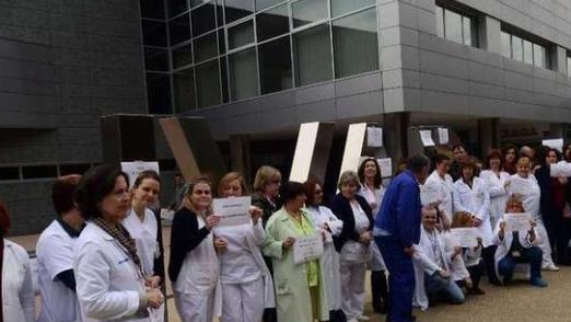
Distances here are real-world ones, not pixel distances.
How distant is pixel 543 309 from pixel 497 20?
18.1m

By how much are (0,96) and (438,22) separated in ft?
46.7

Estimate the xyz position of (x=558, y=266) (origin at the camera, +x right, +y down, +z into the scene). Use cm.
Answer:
(413, 159, 873)

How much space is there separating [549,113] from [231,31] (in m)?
14.5

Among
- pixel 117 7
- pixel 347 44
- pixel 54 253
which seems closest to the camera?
pixel 54 253

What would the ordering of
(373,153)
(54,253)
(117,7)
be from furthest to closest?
(117,7), (373,153), (54,253)

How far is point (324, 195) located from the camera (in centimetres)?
811

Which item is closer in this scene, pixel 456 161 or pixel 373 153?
pixel 456 161

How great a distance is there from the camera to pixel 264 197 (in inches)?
230

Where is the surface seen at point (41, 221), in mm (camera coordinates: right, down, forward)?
(-8409, 2128, 21430)

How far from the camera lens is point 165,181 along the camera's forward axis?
78.1 feet

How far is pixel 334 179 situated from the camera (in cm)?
870

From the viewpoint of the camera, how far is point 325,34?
1904 centimetres

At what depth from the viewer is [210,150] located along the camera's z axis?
5867 millimetres

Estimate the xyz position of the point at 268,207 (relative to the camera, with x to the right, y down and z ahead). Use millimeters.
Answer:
(-159, 452, 5822)

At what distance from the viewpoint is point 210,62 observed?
23.6 meters

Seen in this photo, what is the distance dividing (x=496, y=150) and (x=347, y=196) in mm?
3396

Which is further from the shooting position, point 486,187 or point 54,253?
point 486,187

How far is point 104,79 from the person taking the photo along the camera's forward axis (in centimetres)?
2319

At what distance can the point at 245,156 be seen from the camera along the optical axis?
78.7 ft

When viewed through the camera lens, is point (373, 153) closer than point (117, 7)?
Yes

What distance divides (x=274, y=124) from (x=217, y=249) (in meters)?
16.0

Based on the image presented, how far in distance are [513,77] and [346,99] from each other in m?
8.88
